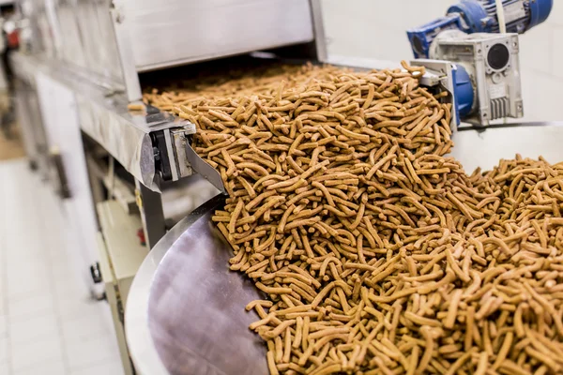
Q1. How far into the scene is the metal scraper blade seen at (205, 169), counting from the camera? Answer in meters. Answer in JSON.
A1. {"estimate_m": 1.39}

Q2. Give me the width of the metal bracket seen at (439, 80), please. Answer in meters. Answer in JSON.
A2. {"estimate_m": 0.06}

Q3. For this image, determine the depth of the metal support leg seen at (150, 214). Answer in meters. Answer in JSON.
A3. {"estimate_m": 1.57}

